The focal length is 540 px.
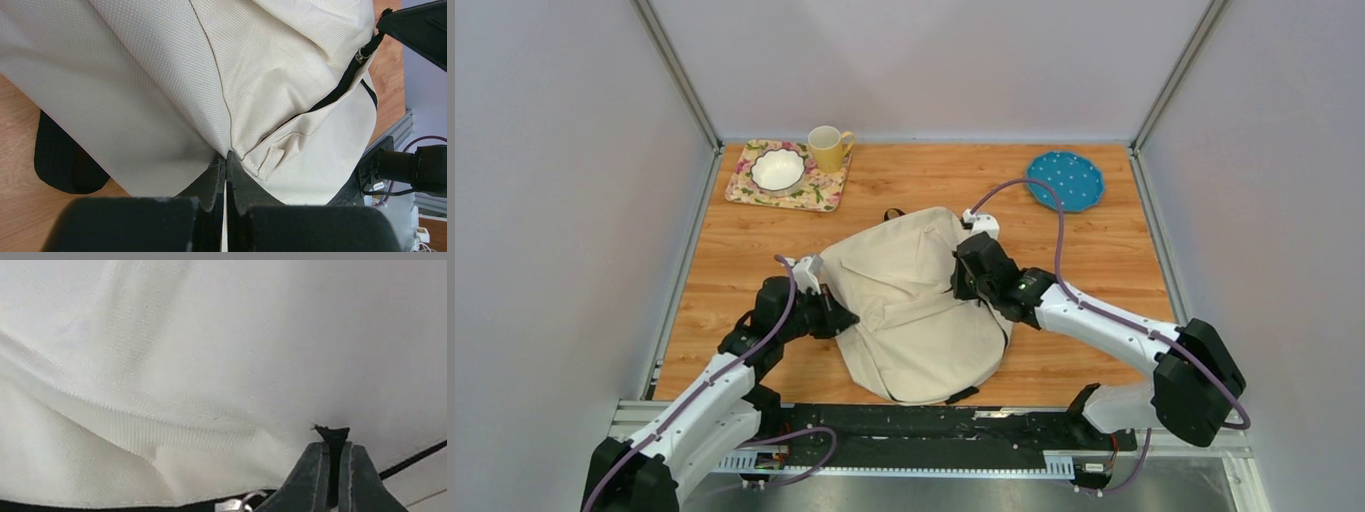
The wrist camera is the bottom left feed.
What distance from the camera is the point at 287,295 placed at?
15.3 centimetres

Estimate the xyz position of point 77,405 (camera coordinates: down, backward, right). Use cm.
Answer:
(0.6, -18.3, -4.5)

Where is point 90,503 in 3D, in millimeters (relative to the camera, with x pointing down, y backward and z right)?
(40, -190, -43)

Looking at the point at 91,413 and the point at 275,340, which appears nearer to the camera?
the point at 275,340

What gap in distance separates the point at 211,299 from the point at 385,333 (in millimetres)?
52

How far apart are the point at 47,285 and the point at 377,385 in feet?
0.35

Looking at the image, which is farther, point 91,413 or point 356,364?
point 91,413

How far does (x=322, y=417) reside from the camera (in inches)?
6.17

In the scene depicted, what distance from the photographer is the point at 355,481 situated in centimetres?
10.8

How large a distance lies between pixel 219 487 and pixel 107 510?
4.0 centimetres

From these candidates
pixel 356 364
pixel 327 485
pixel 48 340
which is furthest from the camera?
pixel 48 340

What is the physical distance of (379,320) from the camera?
0.502ft

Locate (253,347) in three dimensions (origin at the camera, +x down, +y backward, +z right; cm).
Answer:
(-1.1, -15.8, 0.9)

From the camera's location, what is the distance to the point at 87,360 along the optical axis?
176mm

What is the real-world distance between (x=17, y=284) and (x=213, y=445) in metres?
0.08

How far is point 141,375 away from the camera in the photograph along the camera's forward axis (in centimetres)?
17.1

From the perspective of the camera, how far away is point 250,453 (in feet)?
0.55

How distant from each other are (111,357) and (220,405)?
0.04 m

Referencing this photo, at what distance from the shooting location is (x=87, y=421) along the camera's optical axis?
185mm

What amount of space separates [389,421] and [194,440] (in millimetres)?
61

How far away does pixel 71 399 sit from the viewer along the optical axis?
0.18 m

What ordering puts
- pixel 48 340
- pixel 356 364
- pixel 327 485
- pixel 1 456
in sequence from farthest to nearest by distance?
pixel 1 456 > pixel 48 340 > pixel 356 364 > pixel 327 485

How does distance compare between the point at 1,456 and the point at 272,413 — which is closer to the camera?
the point at 272,413
